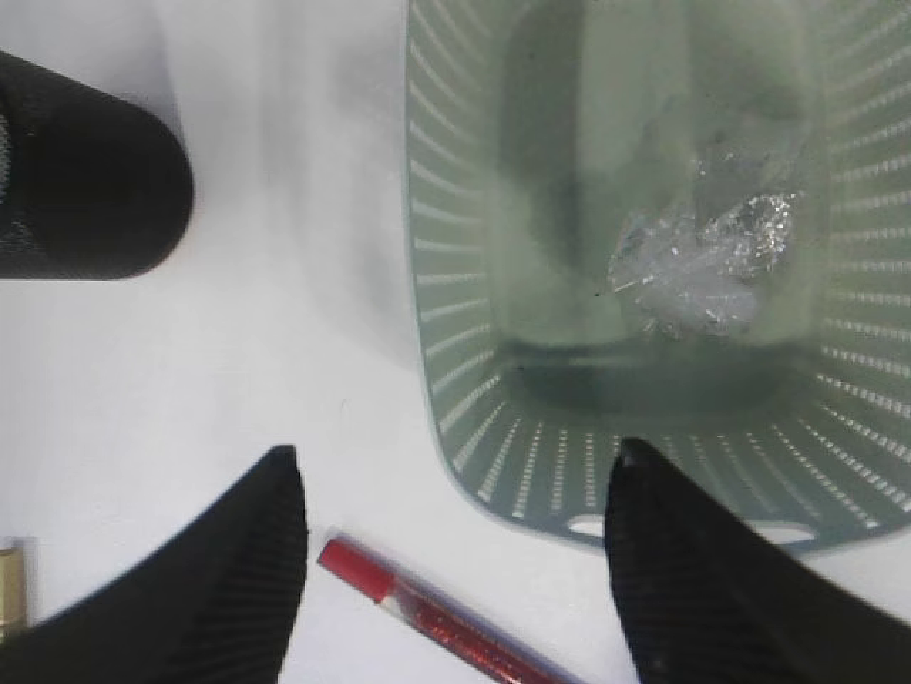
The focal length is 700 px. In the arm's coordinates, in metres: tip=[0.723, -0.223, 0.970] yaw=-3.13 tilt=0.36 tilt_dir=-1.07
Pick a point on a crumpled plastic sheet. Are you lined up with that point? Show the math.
Crumpled plastic sheet: at (705, 262)
Going straight down, the gripper lands at: (515, 331)
Offset right in the image ≈ 0.074 m
Offset up in the image ≈ 0.029 m
Image right, in the arm's axes = (cos(yaw), sin(yaw)) = (cos(-3.13), sin(-3.13)) = (-1.000, -0.012)
Image up, in the arm's axes = (-sin(yaw), cos(yaw)) = (0.012, -1.000)
Move = offset right × image right + offset up × image up = 0.074 × (-1.000, -0.012) + 0.029 × (0.012, -1.000) = (-0.074, -0.030) m
Goal = tip + move = (0.723, -0.223) + (-0.074, -0.030) = (0.649, -0.253) m
Distance to move = √((-0.074)² + (-0.030)²) = 0.080 m
Lined up (within 0.02 m)? 0.080 ≥ 0.02, so no
